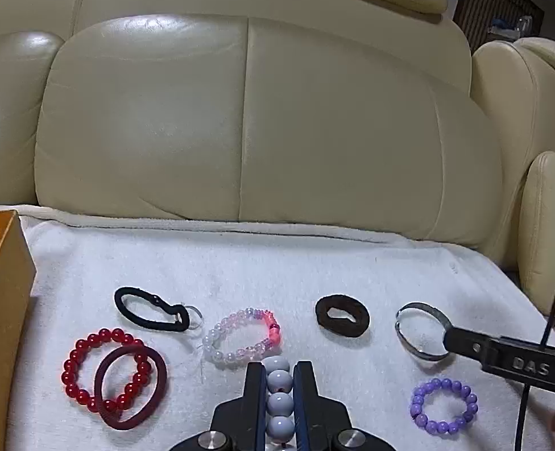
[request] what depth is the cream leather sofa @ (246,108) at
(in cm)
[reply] Approximately 35.7 cm.
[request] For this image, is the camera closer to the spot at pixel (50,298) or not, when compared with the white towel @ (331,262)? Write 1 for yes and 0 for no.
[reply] 1
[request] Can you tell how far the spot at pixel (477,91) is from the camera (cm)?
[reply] The depth is 61.1 cm.
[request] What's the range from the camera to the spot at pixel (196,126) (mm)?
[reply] Roughly 347 mm.
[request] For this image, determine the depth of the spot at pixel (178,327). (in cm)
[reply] Its depth is about 22.8 cm.
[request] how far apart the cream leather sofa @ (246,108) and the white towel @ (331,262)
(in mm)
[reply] My estimate is 183 mm.
